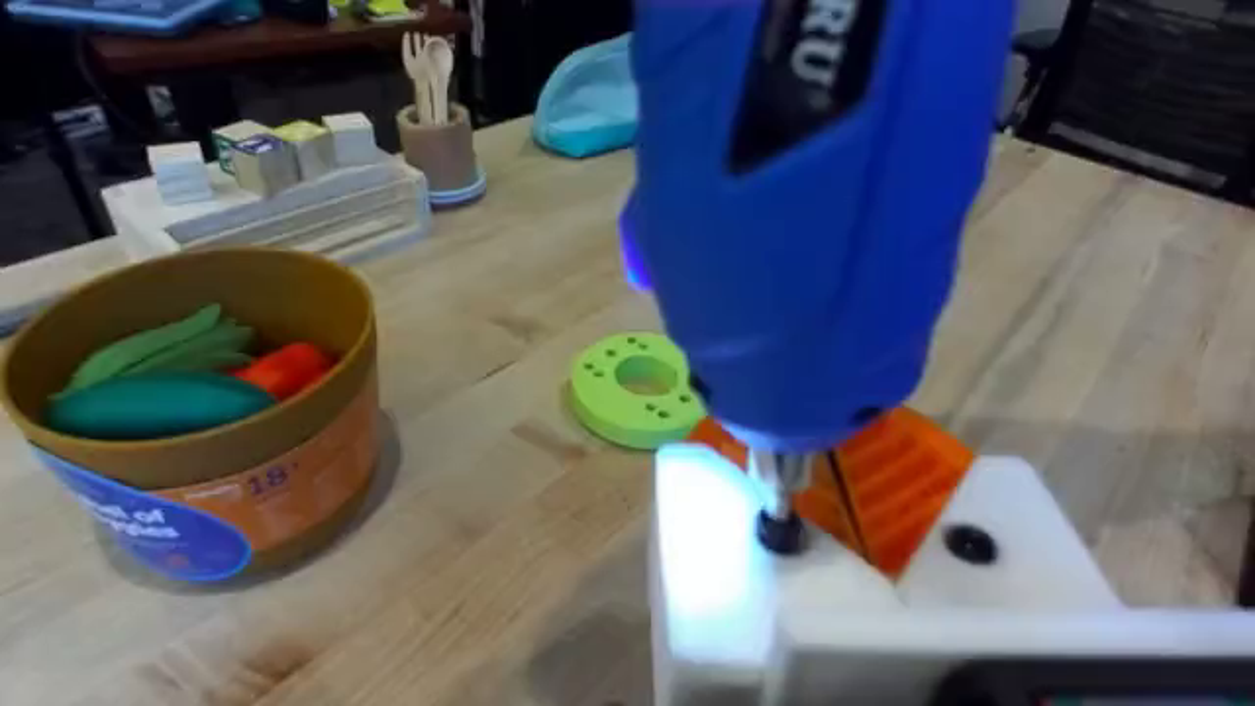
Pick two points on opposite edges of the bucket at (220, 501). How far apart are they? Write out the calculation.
Real span ≈ 15.2 cm
Edges: (173, 258), (219, 580)
Span in the image = √((219 - 173)² + (580 - 258)²) = 325 px
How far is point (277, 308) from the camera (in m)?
0.363
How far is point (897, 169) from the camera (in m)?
0.103
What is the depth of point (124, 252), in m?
0.520
